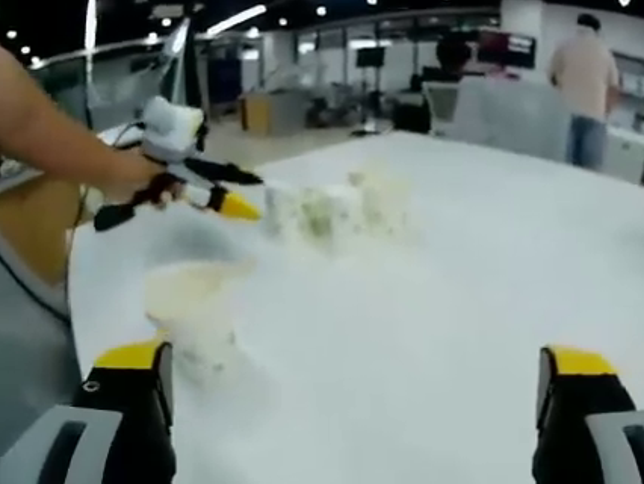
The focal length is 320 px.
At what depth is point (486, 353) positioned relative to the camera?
25.5 centimetres

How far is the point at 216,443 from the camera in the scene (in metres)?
0.196

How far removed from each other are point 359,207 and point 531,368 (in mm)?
269

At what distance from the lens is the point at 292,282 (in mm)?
378

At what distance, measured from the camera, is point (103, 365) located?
0.276ft

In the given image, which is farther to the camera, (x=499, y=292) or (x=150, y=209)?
(x=150, y=209)

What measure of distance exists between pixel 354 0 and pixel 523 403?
6.183 metres

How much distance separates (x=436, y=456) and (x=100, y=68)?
279.73 inches

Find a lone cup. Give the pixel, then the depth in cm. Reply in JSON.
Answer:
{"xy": [192, 309], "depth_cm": 21.0}

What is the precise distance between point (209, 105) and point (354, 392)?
252.72 inches

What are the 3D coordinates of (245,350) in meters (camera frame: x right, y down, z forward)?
(-0.072, 0.102, 0.284)

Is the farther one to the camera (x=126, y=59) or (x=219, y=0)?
(x=126, y=59)

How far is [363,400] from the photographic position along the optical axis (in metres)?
0.231

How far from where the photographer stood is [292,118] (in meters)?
5.367

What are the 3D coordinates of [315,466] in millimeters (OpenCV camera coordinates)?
(-9, 156, 182)

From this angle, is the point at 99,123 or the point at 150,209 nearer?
the point at 150,209

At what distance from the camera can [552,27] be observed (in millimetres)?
3046

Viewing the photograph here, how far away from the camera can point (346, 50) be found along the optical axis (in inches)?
197.39
